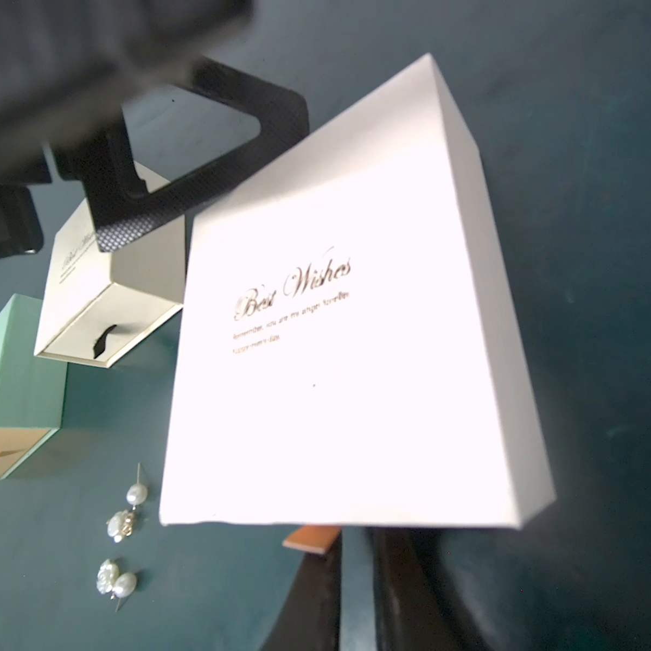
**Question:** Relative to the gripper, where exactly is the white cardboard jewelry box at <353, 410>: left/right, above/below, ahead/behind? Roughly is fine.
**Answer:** 1 millimeter to the right, 39 millimeters up and 2 millimeters back, relative to the hand.

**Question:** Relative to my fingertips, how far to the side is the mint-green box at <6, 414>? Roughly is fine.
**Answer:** Should be 211 millimeters to the left.

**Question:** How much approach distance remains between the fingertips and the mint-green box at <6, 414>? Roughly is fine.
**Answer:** Something like 114 millimeters.

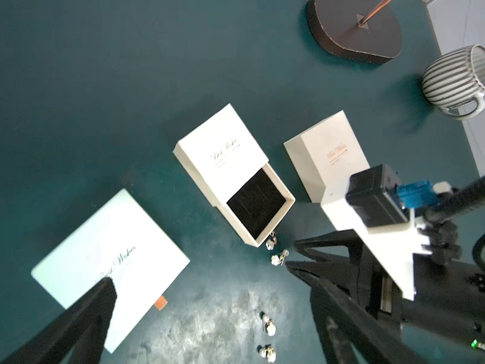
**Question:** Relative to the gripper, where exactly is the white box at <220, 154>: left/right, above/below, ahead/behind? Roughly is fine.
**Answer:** 6 millimeters to the right, 9 millimeters up and 146 millimeters forward, relative to the hand.

